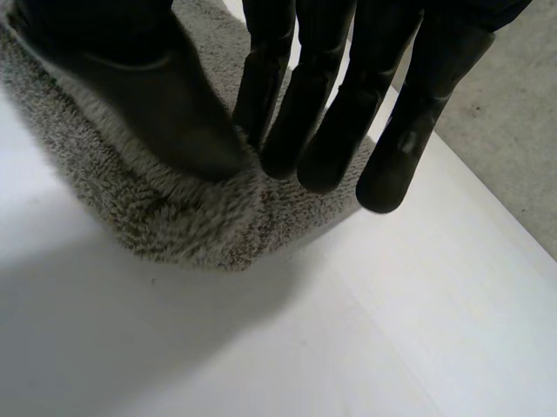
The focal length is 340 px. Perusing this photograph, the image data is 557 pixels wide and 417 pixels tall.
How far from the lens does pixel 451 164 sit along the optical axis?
0.561m

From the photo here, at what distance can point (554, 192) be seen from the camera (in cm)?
55.9

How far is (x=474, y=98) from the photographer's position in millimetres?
597

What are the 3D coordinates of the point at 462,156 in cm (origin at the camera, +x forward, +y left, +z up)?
(62.8, -34.5, 9.0)

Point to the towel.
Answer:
(175, 216)

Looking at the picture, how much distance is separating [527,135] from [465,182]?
0.483 ft

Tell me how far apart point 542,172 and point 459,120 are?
0.157 metres

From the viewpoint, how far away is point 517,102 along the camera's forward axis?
1.847 feet

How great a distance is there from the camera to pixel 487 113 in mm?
591

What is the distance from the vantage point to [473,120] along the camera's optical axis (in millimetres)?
606

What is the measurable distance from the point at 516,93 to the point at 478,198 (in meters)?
0.198

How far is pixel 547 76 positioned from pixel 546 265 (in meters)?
0.296

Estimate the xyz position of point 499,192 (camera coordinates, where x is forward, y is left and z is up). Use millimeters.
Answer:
(606, -398, 24)

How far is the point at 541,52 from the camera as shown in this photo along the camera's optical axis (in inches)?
20.98

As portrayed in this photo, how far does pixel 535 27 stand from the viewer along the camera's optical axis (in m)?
0.531
